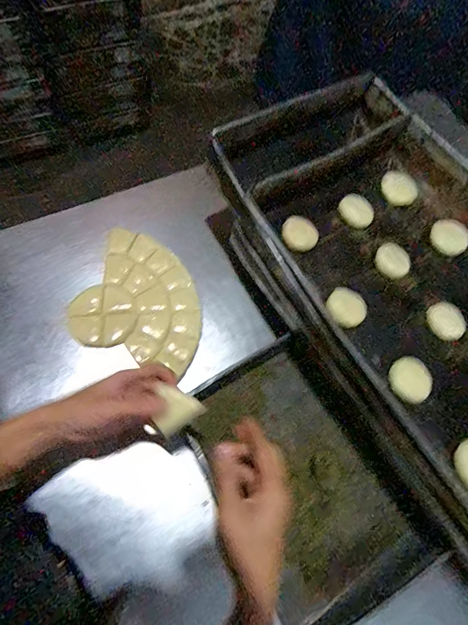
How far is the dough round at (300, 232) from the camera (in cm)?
56.6
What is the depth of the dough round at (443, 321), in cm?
54.3
